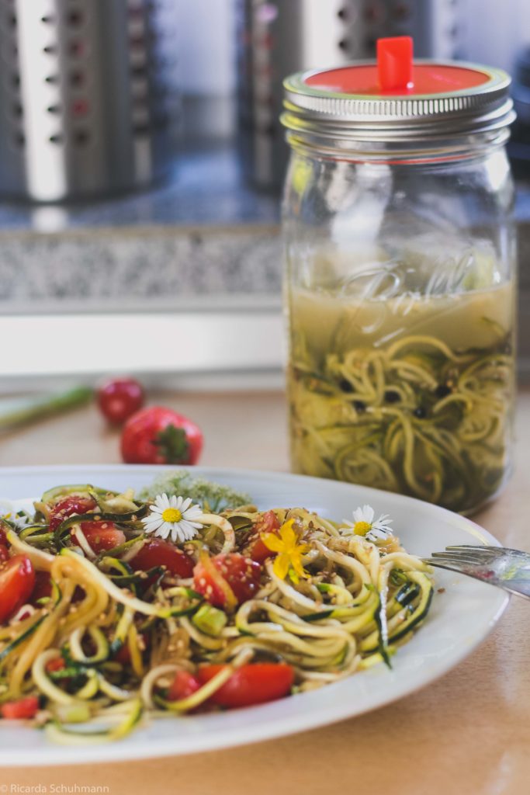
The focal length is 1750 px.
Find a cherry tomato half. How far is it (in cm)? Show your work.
Position in the image: (251, 684)
Edge pixels: (201, 684), (293, 680)
Span in the image = sqrt((293 - 201)^2 + (684 - 680)^2) = 92 px
Actual span: about 3.2 cm
Depth = focal length * actual span / span in the image = 1750 * 3.2 / 92 = 60.9 cm
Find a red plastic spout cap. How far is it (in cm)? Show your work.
Position in the image: (395, 64)
Edge pixels: (394, 91), (396, 36)
Span in the image = sqrt((396 - 394)^2 + (91 - 36)^2) = 55 px
Actual span: about 2.3 cm
Depth = focal length * actual span / span in the image = 1750 * 2.3 / 55 = 73.2 cm
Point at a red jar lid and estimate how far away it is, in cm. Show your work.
Position in the image: (398, 97)
Edge pixels: (285, 100), (507, 95)
Span in the image = sqrt((507 - 285)^2 + (100 - 95)^2) = 222 px
Actual span: about 9.1 cm
Depth = focal length * actual span / span in the image = 1750 * 9.1 / 222 = 71.7 cm
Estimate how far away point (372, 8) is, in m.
0.913
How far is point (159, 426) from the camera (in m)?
0.822
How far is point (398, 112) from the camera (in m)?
0.699
